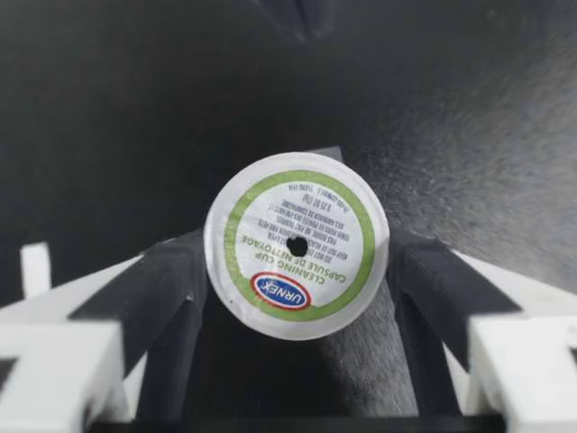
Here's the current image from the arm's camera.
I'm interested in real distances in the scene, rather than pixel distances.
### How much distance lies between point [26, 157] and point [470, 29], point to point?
About 0.177 m

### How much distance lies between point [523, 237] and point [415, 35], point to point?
About 0.088 m

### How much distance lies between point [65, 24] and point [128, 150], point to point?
About 0.058 m

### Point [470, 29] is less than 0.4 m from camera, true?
Yep

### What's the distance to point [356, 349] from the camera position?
About 0.203 m

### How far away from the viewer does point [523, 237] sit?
About 0.212 m

